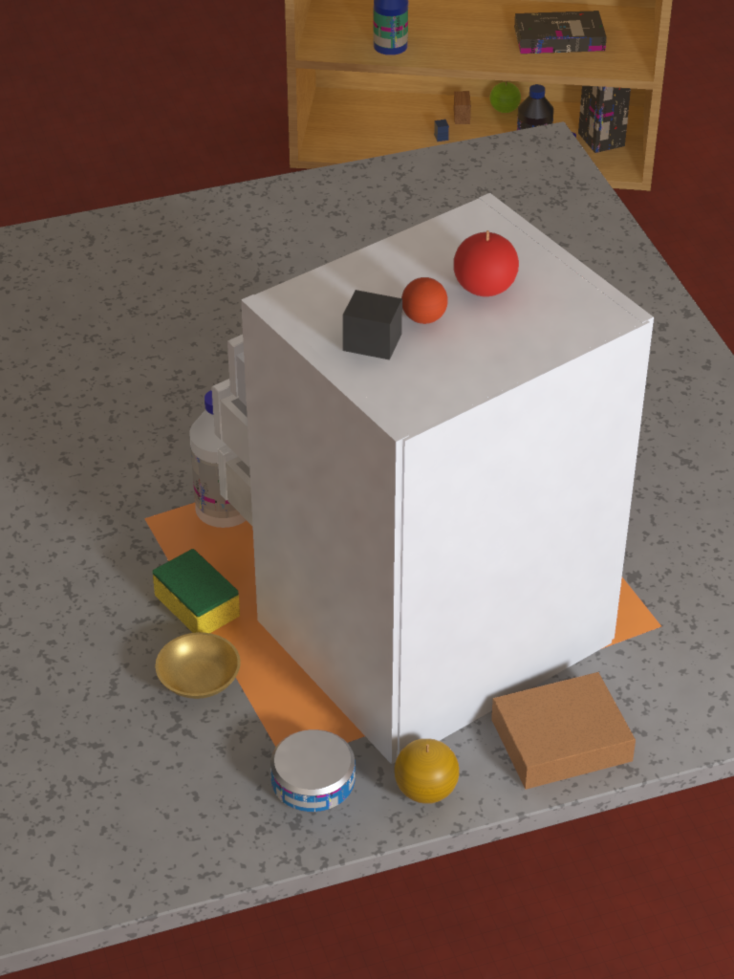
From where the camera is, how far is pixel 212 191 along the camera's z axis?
2.83 metres

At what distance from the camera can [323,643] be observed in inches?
83.27

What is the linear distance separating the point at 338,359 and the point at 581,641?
1.595 feet

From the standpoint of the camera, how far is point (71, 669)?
7.186 feet

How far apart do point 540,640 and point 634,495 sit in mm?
330

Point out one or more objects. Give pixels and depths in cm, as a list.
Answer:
- box (562, 729): 208.4 cm
- ball (424, 300): 188.2 cm

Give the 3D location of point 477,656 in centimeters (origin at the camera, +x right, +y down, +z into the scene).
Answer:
(11.2, 16.9, 206.9)

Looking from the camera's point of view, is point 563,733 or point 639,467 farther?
point 639,467

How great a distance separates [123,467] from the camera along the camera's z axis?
2.42 metres

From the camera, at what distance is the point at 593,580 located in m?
2.12

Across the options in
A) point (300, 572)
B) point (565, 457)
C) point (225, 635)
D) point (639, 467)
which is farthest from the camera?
point (639, 467)

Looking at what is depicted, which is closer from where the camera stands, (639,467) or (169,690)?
(169,690)

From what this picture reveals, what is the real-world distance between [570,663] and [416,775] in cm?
25.7

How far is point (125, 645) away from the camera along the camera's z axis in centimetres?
221.5

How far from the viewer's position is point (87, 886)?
78.16 inches

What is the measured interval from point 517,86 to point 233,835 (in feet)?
7.89

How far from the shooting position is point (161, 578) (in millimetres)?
2232

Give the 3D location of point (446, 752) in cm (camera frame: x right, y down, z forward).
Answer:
(7.9, 26.2, 203.7)
